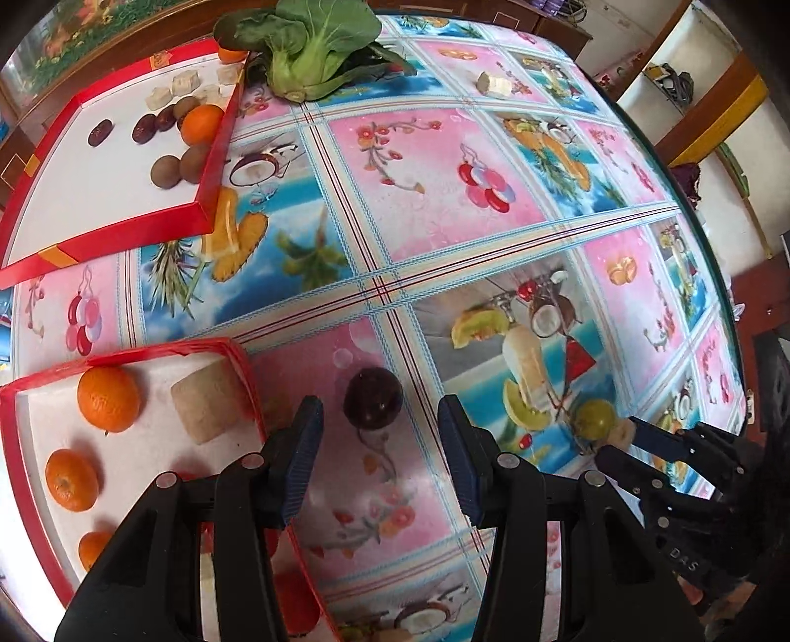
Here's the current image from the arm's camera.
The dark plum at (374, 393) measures 1.0 in across.
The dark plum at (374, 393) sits 4.8 in from the camera.
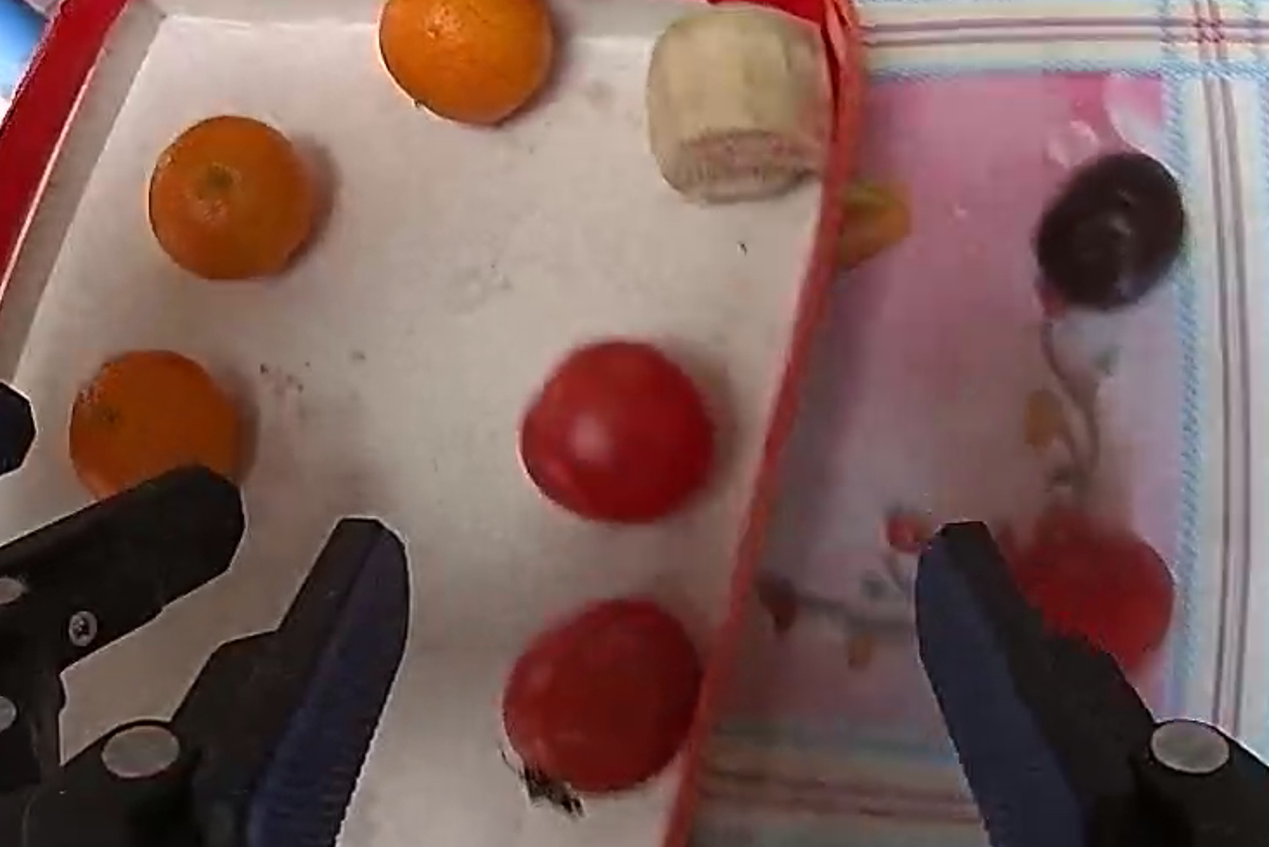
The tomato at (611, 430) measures 1.3 in across.
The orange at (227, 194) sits 8.1 in from the camera.
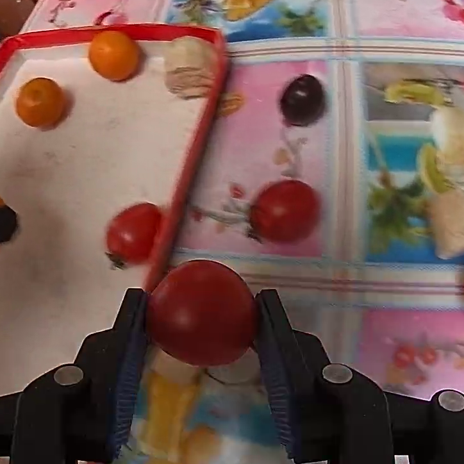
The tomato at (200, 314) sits 4.1 in from the camera.
